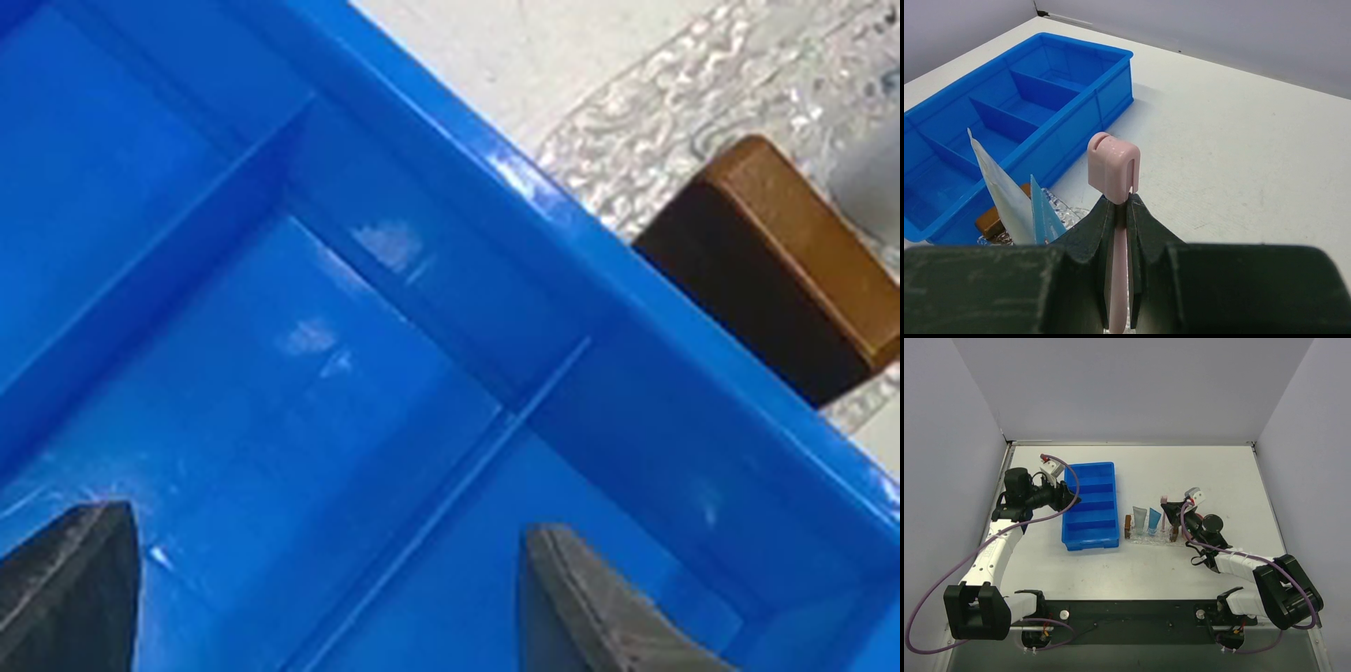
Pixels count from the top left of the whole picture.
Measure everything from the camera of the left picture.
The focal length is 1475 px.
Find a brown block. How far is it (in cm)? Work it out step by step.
Location: (782, 262)
Edges: (689, 180), (879, 370)
Size in the image = √((879 - 689)² + (370 - 180)²) = 269 px
True size ≈ 5.9 cm
Depth = focal length × true size / size in the image = 1475 × 5.9 / 269 = 32.4 cm
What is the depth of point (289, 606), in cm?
35.3
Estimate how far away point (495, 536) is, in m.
0.369
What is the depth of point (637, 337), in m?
0.312
